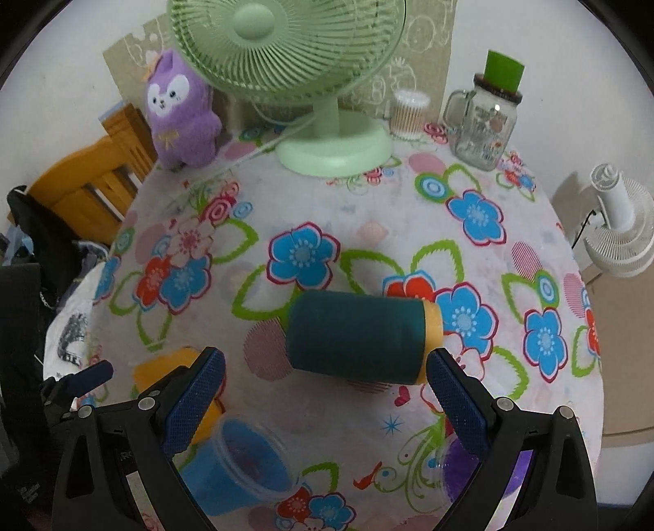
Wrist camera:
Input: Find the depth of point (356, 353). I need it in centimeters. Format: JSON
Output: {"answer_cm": 16.2}
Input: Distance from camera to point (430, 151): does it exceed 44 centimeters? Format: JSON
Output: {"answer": false}
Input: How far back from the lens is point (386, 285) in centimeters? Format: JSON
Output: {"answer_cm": 23.5}
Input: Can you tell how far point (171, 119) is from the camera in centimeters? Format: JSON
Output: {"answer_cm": 26.7}
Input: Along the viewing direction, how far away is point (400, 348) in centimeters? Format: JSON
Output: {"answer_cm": 15.5}
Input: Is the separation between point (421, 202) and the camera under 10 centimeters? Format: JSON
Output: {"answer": false}
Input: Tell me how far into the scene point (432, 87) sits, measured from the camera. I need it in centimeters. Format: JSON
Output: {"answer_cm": 31.0}
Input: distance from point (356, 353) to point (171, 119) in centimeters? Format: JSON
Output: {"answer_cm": 39.7}
